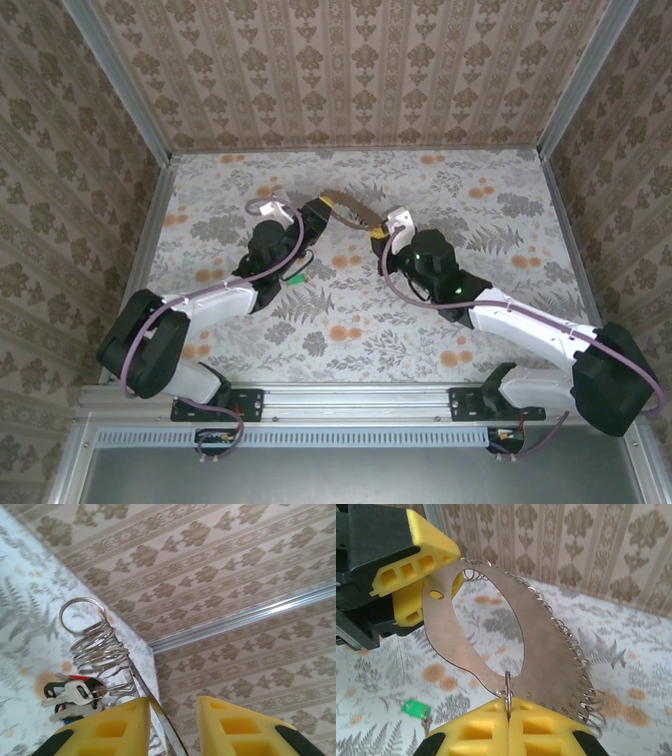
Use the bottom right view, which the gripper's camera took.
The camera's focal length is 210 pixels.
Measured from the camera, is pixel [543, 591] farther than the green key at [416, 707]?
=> Yes
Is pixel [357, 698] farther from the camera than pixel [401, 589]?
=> Yes
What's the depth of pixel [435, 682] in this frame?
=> About 0.36 metres
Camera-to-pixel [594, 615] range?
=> About 0.47 metres
